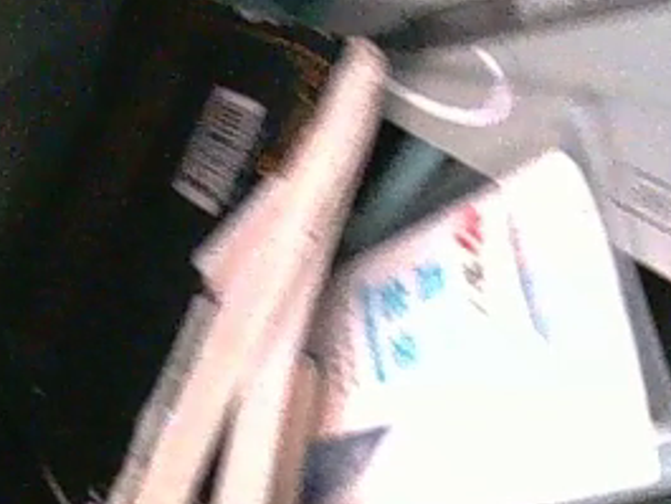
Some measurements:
Note to self: check how much farther the point at 87,214 is from the camera than the point at 570,127. No need to be exact. about 47 mm
What's the distance to the point at 489,206 from the camera position? No need to be exact. about 243 mm
Compute the depth of the point at 110,244 in camera coordinates. No need to be exact. about 273 mm
how far is it the point at 489,206 to the point at 206,365
No need to be exact. about 80 mm
